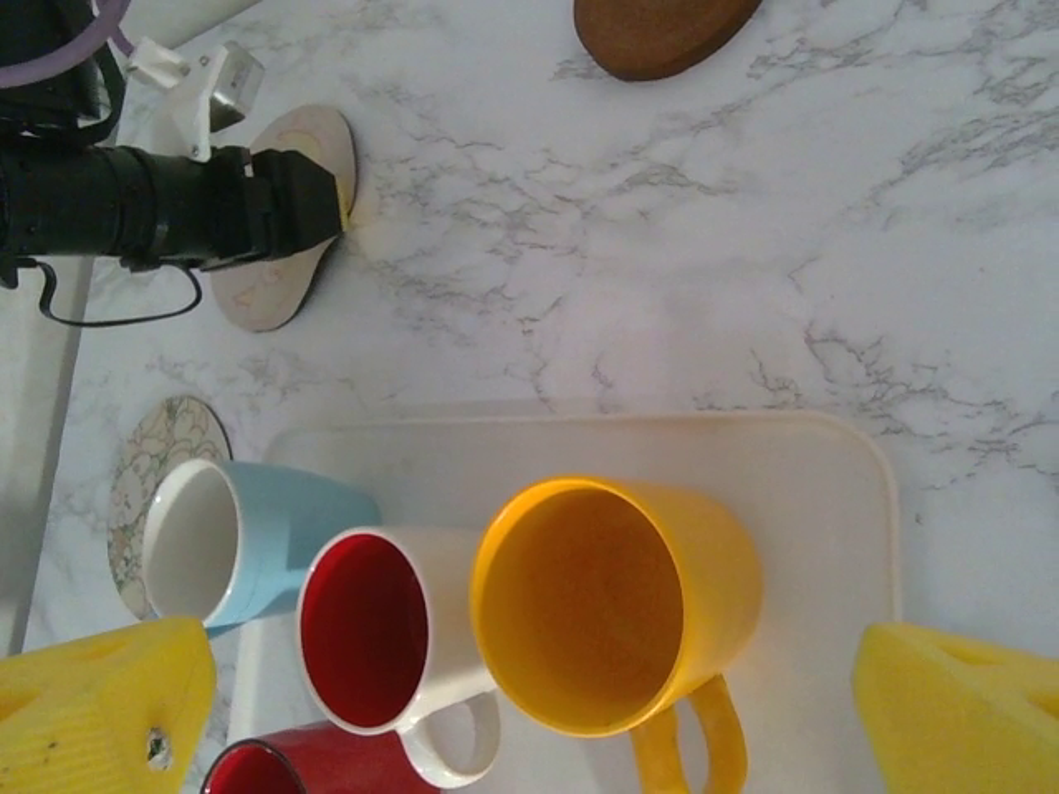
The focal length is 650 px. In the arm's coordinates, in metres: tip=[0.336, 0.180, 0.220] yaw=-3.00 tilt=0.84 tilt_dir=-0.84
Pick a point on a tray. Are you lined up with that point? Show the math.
Tray: at (806, 480)
Going straight down, the gripper lands at: (805, 593)
Gap right in the picture ~ 0.005 m
Gap up in the picture ~ 0.045 m
Picture right, in the arm's axes = (cos(yaw), sin(yaw)) = (cos(-3.00), sin(-3.00)) = (-0.990, -0.141)
Picture up, in the arm's axes = (-sin(yaw), cos(yaw)) = (0.141, -0.990)
Move = gap right * picture right + gap up * picture up = 0.005 * (-0.990, -0.141) + 0.045 * (0.141, -0.990) = (0.001, -0.045) m
Target = tip + move = (0.336, 0.180) + (0.001, -0.045) = (0.337, 0.135) m
Length of the move = sqrt(0.001**2 + (-0.045)**2) = 0.045 m
Lined up (within 0.02 m)? 0.045 >= 0.02, so no
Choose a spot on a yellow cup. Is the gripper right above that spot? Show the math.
Yellow cup: at (616, 591)
Going straight down, the gripper lands at: (805, 593)
Gap right in the picture ~ -0.079 m
Gap up in the picture ~ -0.001 m
Picture right, in the arm's axes = (cos(yaw), sin(yaw)) = (cos(-3.00), sin(-3.00)) = (-0.990, -0.141)
Picture up, in the arm's axes = (-sin(yaw), cos(yaw)) = (0.141, -0.990)
Move = gap right * picture right + gap up * picture up = -0.079 * (-0.990, -0.141) + (-0.001) * (0.141, -0.990) = (0.078, 0.012) m
Target = tip + move = (0.336, 0.180) + (0.078, 0.012) = (0.414, 0.192) m
Length of the move = sqrt(0.078**2 + 0.012**2) = 0.079 m
Lined up (within 0.02 m)? 0.079 >= 0.02, so no
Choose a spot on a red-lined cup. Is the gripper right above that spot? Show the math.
Red-lined cup: at (315, 760)
Going straight down, the gripper lands at: (805, 593)
Gap right in the picture ~ -0.199 m
Gap up in the picture ~ -0.075 m
Picture right, in the arm's axes = (cos(yaw), sin(yaw)) = (cos(-3.00), sin(-3.00)) = (-0.990, -0.141)
Picture up, in the arm's axes = (-sin(yaw), cos(yaw)) = (0.141, -0.990)
Move = gap right * picture right + gap up * picture up = -0.199 * (-0.990, -0.141) + (-0.075) * (0.141, -0.990) = (0.186, 0.102) m
Target = tip + move = (0.336, 0.180) + (0.186, 0.102) = (0.522, 0.282) m
Length of the move = sqrt(0.186**2 + 0.102**2) = 0.212 m
Lined up (within 0.02 m)? 0.212 >= 0.02, so no
